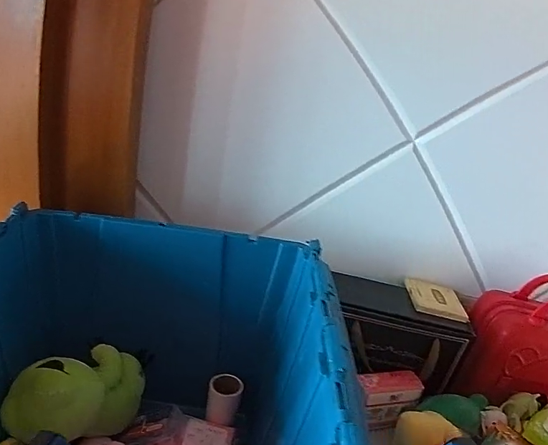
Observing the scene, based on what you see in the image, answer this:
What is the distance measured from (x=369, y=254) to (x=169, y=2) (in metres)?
0.55

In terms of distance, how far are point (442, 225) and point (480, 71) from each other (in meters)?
0.28

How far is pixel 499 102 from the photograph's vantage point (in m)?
0.67

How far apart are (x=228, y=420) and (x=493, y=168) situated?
23.98 inches

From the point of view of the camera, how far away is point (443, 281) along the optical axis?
0.79 meters

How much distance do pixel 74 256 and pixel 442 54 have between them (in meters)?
0.64

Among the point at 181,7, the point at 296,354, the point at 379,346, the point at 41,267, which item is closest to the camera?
the point at 296,354

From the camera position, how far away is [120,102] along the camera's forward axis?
58.0 centimetres

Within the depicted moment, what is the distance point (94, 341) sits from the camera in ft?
1.97

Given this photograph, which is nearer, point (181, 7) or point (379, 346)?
point (181, 7)

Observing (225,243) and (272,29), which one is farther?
(272,29)

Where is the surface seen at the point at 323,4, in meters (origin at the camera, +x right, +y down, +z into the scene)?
(0.078, -0.343, 0.625)

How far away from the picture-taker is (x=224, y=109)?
692mm

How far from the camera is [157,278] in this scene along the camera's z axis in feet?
1.90

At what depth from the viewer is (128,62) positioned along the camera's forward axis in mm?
559

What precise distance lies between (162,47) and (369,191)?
1.352 feet

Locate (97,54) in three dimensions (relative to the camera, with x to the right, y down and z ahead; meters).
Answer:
(-0.238, -0.246, 0.554)

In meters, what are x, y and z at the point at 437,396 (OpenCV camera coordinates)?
(0.273, 0.274, 0.647)

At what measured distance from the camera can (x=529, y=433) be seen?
19.86 inches

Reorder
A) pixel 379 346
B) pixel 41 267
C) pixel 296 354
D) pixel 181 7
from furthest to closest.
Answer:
pixel 379 346 > pixel 181 7 > pixel 41 267 > pixel 296 354

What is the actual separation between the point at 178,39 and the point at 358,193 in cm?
38.7

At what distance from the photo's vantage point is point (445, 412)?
603mm

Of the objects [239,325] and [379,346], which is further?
[379,346]
